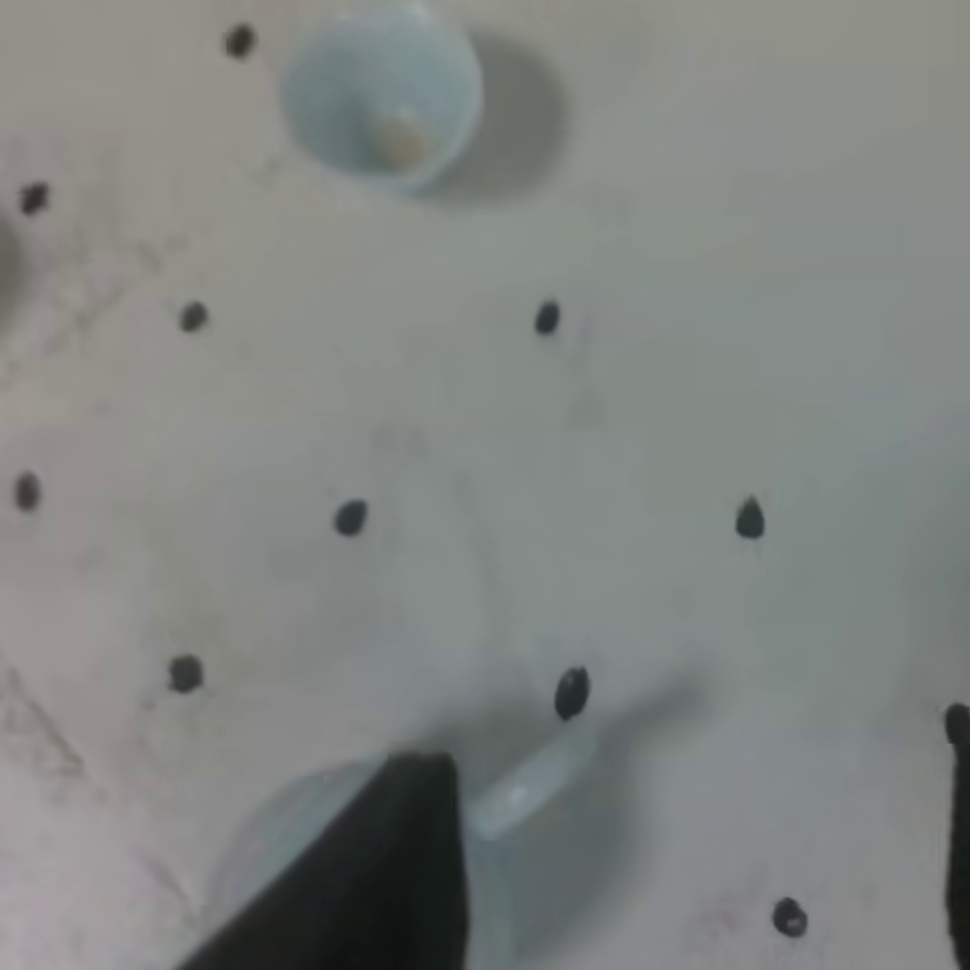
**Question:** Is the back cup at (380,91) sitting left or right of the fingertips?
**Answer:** Confirmed: left.

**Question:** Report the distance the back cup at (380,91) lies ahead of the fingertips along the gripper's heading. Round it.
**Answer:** About 27 cm, forward only.

